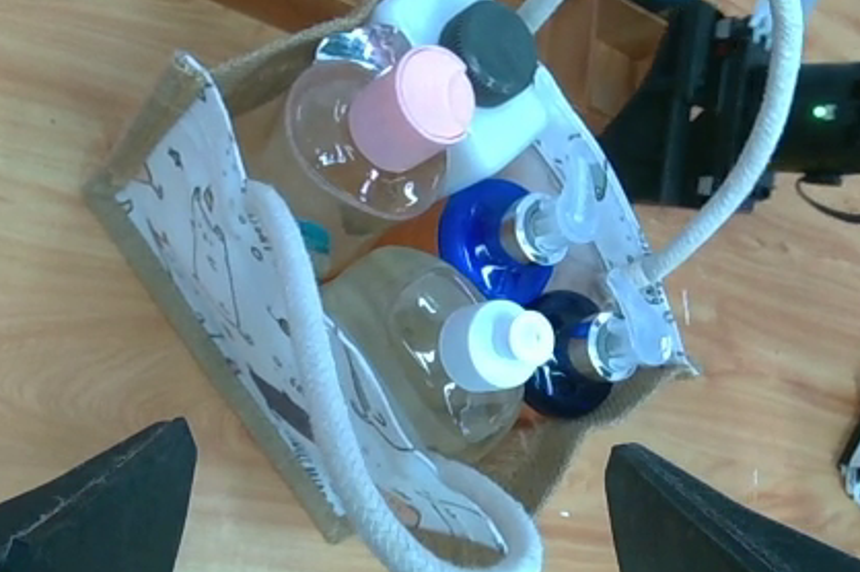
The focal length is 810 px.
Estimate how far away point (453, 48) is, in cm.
28.0
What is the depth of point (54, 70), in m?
0.378
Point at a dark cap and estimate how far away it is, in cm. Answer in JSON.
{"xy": [486, 36], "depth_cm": 28.1}
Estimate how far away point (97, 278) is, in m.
0.379
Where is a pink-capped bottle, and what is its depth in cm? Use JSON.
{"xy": [359, 138], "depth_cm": 25.4}
